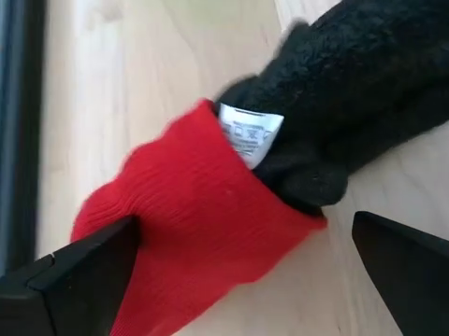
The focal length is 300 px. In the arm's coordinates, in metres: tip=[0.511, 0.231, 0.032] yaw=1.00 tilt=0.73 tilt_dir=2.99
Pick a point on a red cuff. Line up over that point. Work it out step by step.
Red cuff: at (195, 224)
Spot straight below the gripper: (243, 223)
Offset right in the picture ≈ -0.009 m
Offset up in the picture ≈ -0.002 m
Picture right, in the arm's axes = (cos(yaw), sin(yaw)) = (cos(1.00), sin(1.00)) = (0.540, 0.841)
Picture up, in the arm's axes = (-sin(yaw), cos(yaw)) = (-0.841, 0.540)
Move = offset right × picture right + offset up × picture up = -0.009 × (0.540, 0.841) + (-0.002) × (-0.841, 0.540) = (-0.003, -0.009) m
New position = tip + move = (0.511, 0.231) + (-0.003, -0.009) = (0.508, 0.222) m
Distance to move = √((-0.003)² + (-0.009)²) = 0.009 m
Lined up before the move (within 0.02 m)? 0.009 < 0.02, so yes
